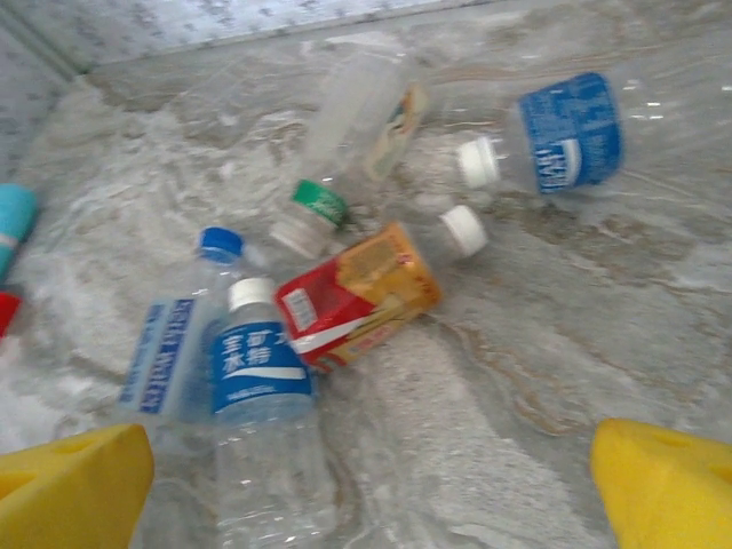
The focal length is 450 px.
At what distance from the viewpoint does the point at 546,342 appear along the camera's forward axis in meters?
0.26

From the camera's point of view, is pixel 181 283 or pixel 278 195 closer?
pixel 181 283

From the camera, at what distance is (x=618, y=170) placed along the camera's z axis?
262 mm

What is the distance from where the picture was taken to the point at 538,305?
10.71 inches

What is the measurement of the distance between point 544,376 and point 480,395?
0.124ft

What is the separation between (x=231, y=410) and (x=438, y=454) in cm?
12.0

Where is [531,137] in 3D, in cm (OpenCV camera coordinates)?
(9.4, -7.9, 25.5)

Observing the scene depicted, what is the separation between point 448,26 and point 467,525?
0.40 m

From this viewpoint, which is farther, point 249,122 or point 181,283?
point 249,122

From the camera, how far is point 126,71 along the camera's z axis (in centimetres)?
59.2

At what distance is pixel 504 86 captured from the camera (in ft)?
1.15

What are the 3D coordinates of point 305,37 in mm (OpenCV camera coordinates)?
(-66, -256, 477)

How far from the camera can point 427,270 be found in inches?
10.04

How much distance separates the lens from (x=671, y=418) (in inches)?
8.84

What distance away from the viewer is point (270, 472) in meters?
0.25

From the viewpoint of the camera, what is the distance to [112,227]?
0.46m

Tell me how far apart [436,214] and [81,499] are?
282 mm

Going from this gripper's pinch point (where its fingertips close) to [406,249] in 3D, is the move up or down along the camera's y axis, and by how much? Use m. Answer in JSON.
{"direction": "up", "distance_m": 0.050}

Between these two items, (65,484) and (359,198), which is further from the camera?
(359,198)

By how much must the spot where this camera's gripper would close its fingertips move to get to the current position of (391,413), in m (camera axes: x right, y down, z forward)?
(0.014, 0.050, 0.184)

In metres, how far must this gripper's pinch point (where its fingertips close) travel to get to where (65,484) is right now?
0.05

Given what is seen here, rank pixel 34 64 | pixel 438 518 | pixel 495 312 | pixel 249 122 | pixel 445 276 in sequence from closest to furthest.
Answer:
pixel 438 518
pixel 495 312
pixel 445 276
pixel 249 122
pixel 34 64

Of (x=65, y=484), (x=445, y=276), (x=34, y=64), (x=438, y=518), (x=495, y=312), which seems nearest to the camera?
(x=65, y=484)

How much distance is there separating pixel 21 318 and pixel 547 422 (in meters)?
0.50

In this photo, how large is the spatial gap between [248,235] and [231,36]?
1.011 ft

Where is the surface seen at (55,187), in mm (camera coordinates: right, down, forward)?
(-375, -106, 532)

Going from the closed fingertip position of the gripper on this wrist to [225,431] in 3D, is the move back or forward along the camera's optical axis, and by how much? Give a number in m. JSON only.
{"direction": "forward", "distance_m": 0.151}
